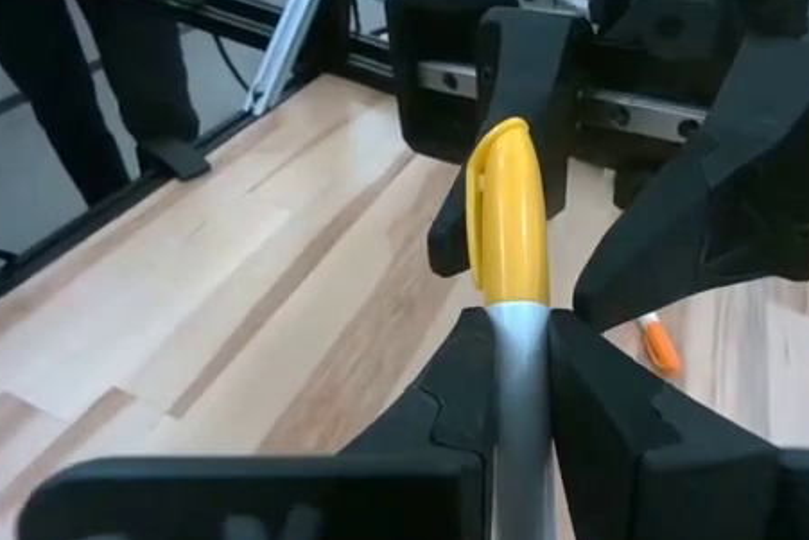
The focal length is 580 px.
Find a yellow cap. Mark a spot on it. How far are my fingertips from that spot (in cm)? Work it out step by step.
Where the fingertips would meet: at (519, 330), depth: about 10.9 cm
Yellow cap: at (503, 174), depth: about 11.4 cm
Ahead = object depth - fingertip depth = 11.4 - 10.9 = 0.5 cm
Right of the fingertips: about -0.3 cm
Down from the fingertips: about -2.9 cm
Straight-line distance = sqrt(ahead^2 + right^2 + down^2) = sqrt(0.5^2 + (-0.3)^2 + (-2.9)^2) = 3.0 cm
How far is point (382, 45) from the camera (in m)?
0.623
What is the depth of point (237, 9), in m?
0.652
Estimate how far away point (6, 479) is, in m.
0.266
